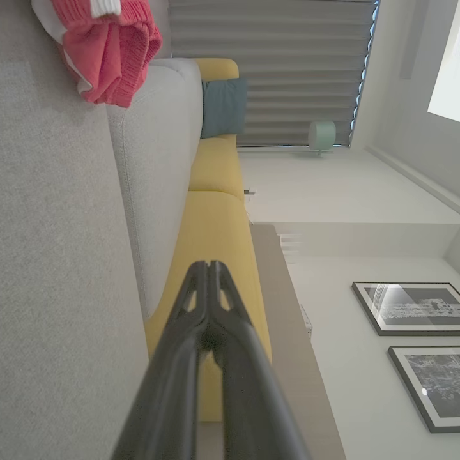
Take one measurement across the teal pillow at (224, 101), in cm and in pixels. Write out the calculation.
Actual size: about 42.7 cm
Edges: (223, 133), (225, 80)
Size in the image = sqrt((225 - 223)^2 + (133 - 80)^2) = 53 px
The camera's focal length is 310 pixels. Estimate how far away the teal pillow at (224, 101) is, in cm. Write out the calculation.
Depth = focal length * actual size / size in the image = 310 * 42.7 / 53 = 249.8 cm
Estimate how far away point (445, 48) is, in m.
2.470
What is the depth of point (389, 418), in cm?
122.8
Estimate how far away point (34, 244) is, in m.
0.213
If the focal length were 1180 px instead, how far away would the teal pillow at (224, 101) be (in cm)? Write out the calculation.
Depth = focal length * actual size / size in the image = 1180 * 42.7 / 53 = 950.7 cm
